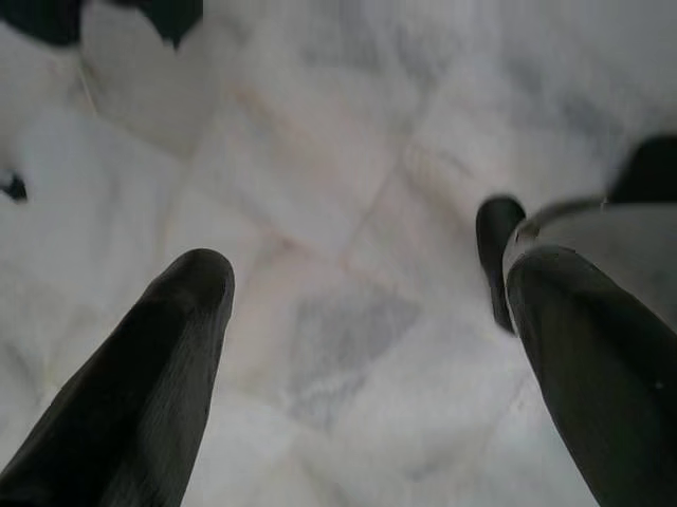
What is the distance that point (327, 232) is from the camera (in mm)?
577

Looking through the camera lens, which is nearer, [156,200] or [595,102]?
[595,102]

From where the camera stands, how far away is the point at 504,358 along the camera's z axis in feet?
1.87

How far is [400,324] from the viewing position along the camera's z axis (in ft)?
1.91

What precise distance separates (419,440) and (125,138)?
598 mm

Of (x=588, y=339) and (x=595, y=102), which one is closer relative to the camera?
(x=588, y=339)

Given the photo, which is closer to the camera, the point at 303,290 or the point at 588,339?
the point at 588,339

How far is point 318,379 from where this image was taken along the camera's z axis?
23.76 inches

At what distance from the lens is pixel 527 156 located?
0.54 metres

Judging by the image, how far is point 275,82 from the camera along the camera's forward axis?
56.1 centimetres

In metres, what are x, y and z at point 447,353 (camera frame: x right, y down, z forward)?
(0.143, 0.130, 0.578)

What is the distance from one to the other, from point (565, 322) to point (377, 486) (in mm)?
621

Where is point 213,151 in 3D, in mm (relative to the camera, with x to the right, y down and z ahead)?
(-178, -147, 584)

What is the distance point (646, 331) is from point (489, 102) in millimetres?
533

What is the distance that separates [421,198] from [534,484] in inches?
16.66

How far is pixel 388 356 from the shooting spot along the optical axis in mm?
588

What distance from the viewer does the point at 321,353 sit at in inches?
23.57

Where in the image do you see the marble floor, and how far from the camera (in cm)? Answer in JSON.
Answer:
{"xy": [339, 211], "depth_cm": 57.2}
